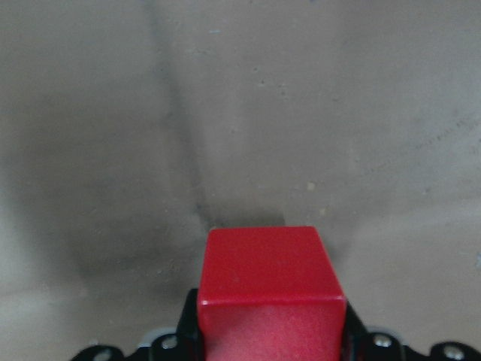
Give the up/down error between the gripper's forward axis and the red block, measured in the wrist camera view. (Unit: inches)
Up by 0.9 inches.

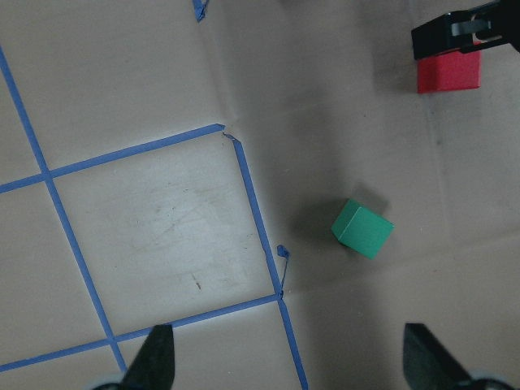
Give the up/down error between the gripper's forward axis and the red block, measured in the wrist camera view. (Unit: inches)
Up by 6.5 inches.

